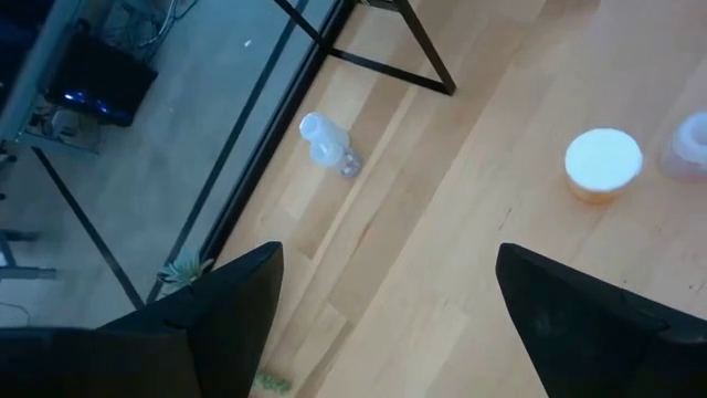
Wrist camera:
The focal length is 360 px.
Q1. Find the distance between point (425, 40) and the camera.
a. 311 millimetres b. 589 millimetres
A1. a

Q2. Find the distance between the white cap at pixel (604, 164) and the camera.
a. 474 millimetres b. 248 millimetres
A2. b

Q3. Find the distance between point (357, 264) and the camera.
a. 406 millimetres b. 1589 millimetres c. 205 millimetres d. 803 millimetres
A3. a

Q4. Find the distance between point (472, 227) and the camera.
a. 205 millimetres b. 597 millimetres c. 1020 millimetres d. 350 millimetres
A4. d

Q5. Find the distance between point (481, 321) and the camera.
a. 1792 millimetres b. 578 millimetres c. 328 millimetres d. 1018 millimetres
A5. c

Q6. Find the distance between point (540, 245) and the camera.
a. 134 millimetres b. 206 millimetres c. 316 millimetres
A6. c

